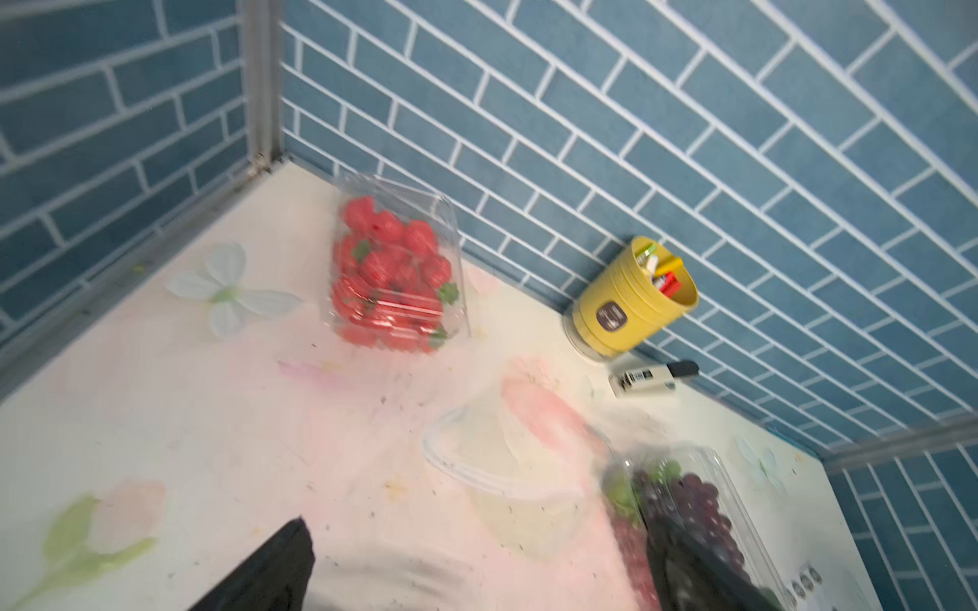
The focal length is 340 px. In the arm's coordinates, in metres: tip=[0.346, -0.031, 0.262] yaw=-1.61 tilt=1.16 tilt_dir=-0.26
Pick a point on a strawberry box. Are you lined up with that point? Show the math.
Strawberry box: at (392, 304)
Going straight down, the gripper lands at: (337, 574)
Gap right in the picture ≈ -0.004 m
Gap up in the picture ≈ 0.214 m
Picture right, in the arm's axes = (cos(yaw), sin(yaw)) = (cos(-1.61), sin(-1.61)) = (-0.039, -0.999)
Picture up, in the arm's axes = (-sin(yaw), cos(yaw)) = (0.999, -0.039)
Move = gap right × picture right + gap up × picture up = -0.004 × (-0.039, -0.999) + 0.214 × (0.999, -0.039) = (0.214, -0.004) m
New position = tip + move = (0.346, -0.031) + (0.214, -0.004) = (0.560, -0.035) m
Distance to move = √(0.214² + (-0.004)²) = 0.214 m
Lined up (within 0.02 m)? 0.214 ≥ 0.02, so no
